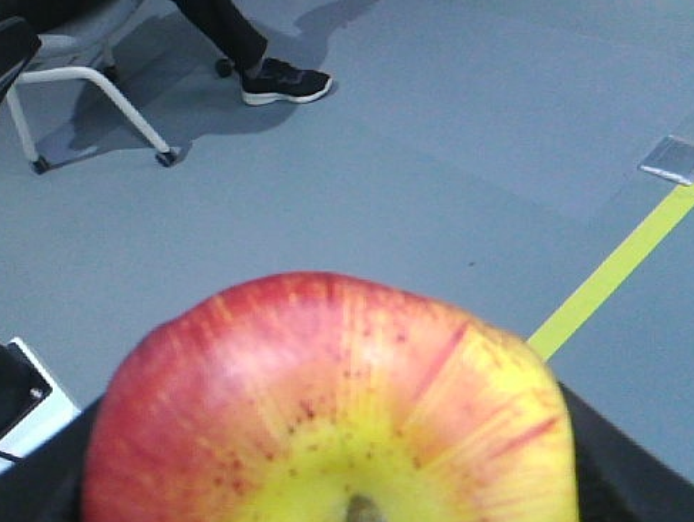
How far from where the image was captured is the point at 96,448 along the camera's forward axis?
0.303ft

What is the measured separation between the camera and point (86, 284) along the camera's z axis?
73.93 inches

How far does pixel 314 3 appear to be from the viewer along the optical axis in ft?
8.355

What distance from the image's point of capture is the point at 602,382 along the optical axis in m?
1.233

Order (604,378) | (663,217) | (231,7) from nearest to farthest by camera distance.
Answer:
(604,378) < (663,217) < (231,7)

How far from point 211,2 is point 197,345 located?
2.032 m

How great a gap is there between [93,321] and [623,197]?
4.206 ft

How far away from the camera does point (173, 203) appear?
200.5cm

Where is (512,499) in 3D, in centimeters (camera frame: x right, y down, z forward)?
(2.1, 3.0, 8.9)

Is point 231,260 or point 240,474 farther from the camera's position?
point 231,260

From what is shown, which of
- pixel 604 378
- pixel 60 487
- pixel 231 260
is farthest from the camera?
pixel 231 260

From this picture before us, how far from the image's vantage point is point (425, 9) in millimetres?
2271

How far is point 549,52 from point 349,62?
622 mm

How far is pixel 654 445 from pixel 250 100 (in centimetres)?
155.8

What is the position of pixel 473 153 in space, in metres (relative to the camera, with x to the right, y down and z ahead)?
(0.315, -0.268, 1.736)

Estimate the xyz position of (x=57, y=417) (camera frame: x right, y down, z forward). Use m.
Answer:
(-0.243, 0.131, 0.597)

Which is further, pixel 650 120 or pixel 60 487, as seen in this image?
pixel 650 120

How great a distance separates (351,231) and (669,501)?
1612 millimetres

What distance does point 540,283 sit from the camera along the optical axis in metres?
1.412

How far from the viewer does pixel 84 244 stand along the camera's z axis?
6.576ft

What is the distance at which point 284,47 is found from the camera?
2.395 meters

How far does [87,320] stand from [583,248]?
1199 mm

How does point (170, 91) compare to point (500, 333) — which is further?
point (170, 91)
